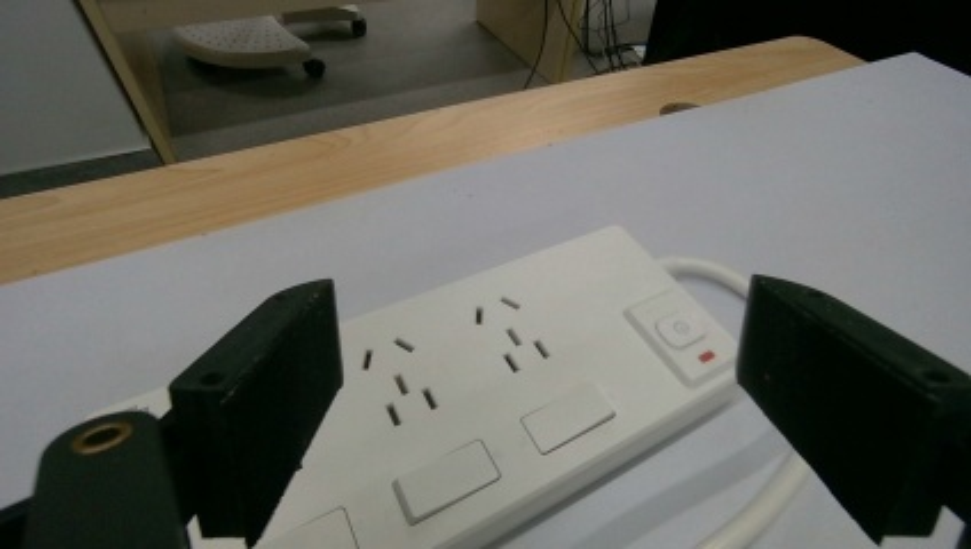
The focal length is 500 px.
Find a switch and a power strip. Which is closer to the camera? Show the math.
Switch: at (459, 474), depth ≈ 14.7 cm
Power strip: at (534, 371), depth ≈ 17.4 cm
Depths: 14.7 < 17.4
Closer: switch
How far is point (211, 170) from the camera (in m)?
0.309
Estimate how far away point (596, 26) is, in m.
1.755
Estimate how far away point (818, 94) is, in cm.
38.0
